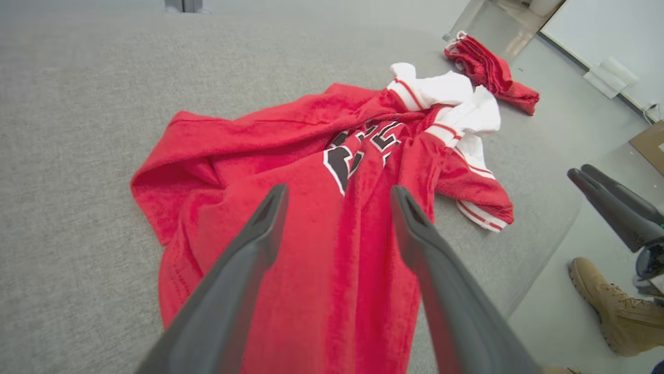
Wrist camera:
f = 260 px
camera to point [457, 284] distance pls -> roughly 6.4 centimeters
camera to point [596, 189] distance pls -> roughly 21.0 centimeters
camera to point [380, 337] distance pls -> roughly 15.5 centimeters
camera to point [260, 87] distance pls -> roughly 25.3 centimeters
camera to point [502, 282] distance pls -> roughly 24.5 centimeters
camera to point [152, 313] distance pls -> roughly 13.2 centimeters
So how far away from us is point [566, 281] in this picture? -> roughly 74.2 centimeters
